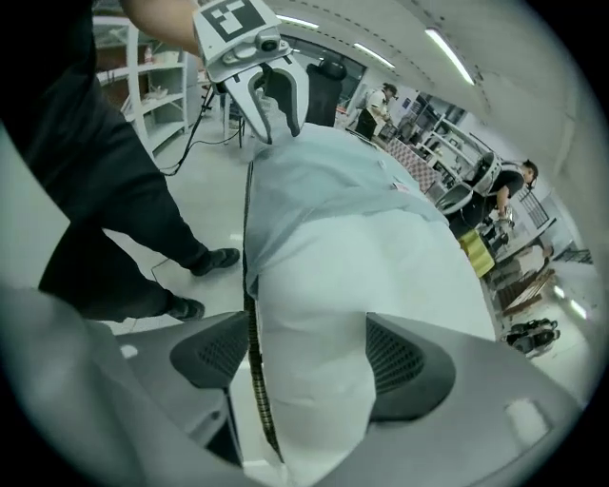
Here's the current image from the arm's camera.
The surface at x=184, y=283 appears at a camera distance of 687 millimetres.
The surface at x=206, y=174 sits 1150 millimetres from the camera.
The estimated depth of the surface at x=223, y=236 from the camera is 906 millimetres.
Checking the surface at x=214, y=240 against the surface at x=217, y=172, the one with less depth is the surface at x=214, y=240.
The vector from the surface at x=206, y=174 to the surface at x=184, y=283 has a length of 1046 millimetres.
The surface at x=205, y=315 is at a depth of 650 millimetres.
